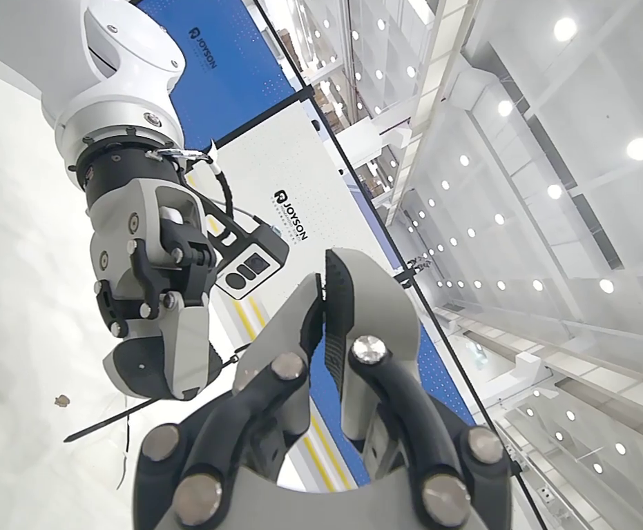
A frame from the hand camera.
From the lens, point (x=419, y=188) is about 746 cm away.
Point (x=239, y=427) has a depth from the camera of 8 cm.
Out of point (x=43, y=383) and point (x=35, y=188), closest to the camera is point (x=43, y=383).
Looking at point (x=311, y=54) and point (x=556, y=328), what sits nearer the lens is point (x=556, y=328).
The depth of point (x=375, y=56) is 595 cm.
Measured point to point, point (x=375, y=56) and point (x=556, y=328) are 568 cm apart.
